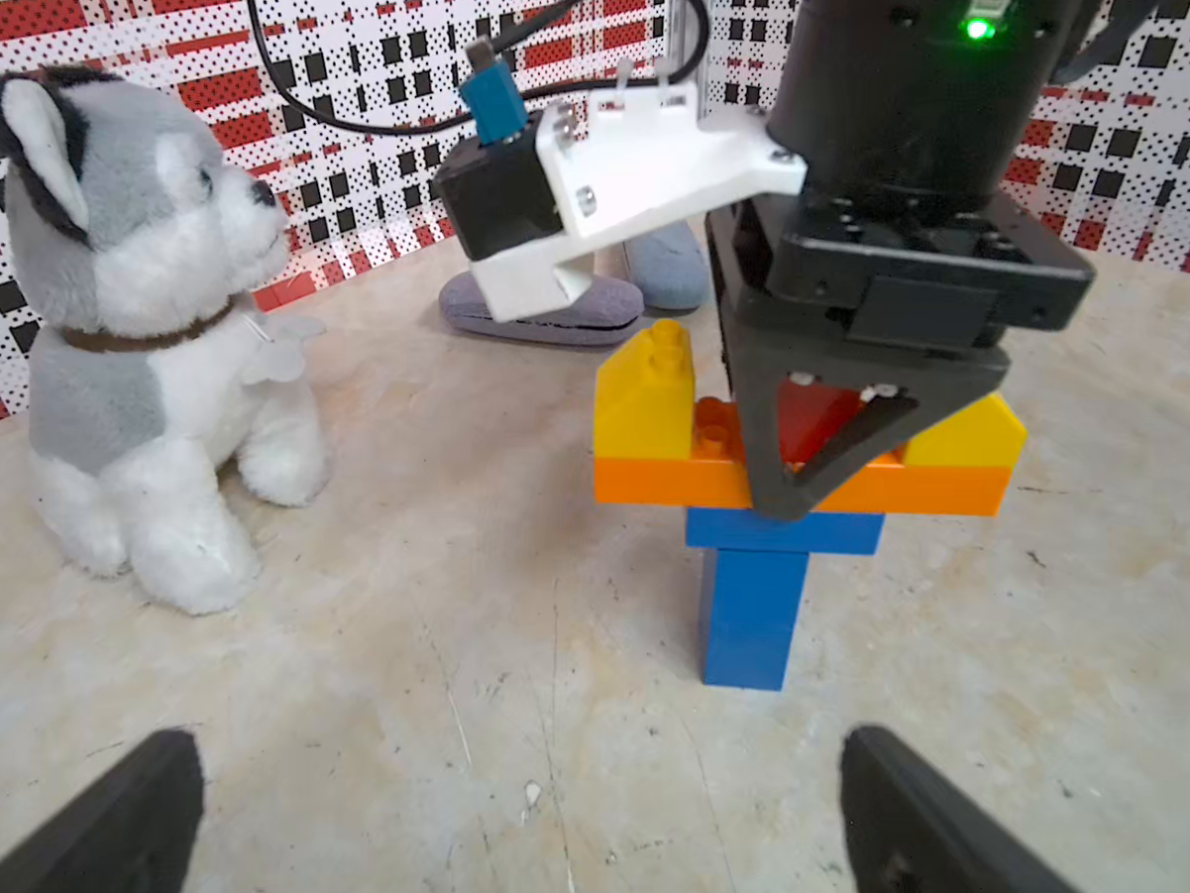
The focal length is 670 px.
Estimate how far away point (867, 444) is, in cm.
19.2
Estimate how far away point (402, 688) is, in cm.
29.3
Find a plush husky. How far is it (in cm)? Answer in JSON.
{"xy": [142, 228], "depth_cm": 27.7}
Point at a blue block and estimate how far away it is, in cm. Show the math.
Position in the image: (842, 533)
Edges: (686, 528), (880, 535)
Size in pixels = √((880 - 686)² + (535 - 528)²) = 194 px
True size ≈ 6.3 cm
Distance = focal length · true size / size in pixels = 670 · 6.3 / 194 = 21.8 cm
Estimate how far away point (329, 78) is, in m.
0.605
